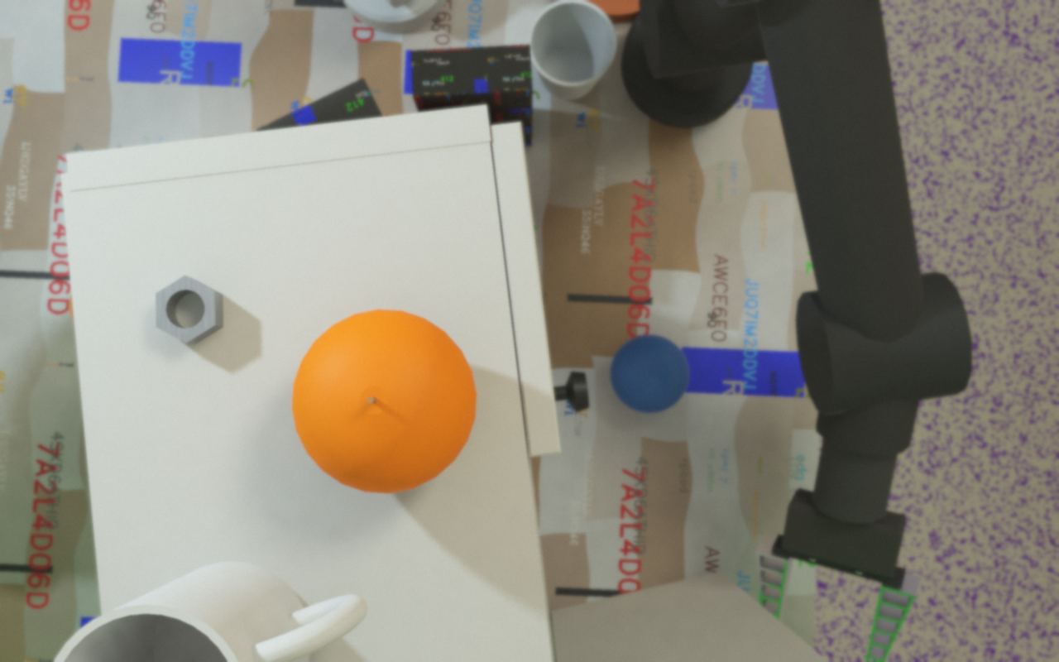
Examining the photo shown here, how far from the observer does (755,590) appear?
3.225 feet

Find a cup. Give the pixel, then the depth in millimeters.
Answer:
[572, 47], 1012 millimeters

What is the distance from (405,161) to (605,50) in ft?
1.619

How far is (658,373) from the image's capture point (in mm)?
929

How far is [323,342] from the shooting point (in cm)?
45.2

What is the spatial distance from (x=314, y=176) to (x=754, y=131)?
23.23 inches

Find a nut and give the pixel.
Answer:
(170, 304)

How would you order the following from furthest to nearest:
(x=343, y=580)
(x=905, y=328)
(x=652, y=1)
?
(x=652, y=1), (x=905, y=328), (x=343, y=580)

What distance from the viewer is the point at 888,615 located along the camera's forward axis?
0.835m

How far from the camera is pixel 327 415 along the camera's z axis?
43.9 centimetres

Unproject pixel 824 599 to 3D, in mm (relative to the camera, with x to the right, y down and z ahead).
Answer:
(489, 445, 1888)

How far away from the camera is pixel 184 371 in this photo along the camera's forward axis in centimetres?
50.6

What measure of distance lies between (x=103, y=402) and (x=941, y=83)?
69.21 inches

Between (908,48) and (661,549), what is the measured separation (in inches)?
50.97

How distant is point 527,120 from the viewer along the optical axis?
3.009 feet

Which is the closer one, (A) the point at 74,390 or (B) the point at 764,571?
(B) the point at 764,571

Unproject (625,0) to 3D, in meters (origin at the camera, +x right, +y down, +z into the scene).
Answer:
(0.083, -0.289, 0.994)

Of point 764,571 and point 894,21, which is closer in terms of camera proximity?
point 764,571

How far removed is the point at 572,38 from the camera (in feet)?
3.275
